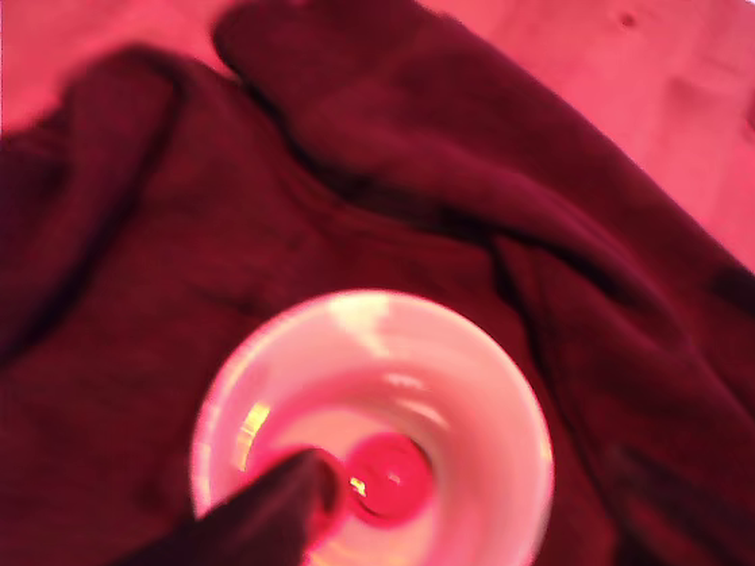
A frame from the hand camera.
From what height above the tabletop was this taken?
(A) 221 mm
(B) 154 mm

(A)

